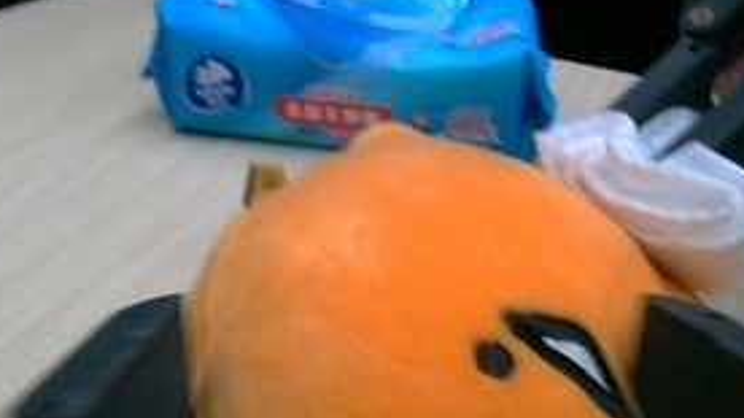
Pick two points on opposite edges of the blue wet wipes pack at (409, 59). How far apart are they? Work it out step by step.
Actual size ≈ 19.6 cm
Edge pixels: (156, 45), (549, 67)
Size in the image = √((549 − 156)² + (67 − 45)²) = 394 px
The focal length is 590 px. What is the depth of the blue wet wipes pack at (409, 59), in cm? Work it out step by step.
Depth = focal length × actual size / size in the image = 590 × 19.6 / 394 = 29.4 cm
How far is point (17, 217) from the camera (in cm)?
26.1
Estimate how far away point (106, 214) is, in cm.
26.4
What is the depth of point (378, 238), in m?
0.087
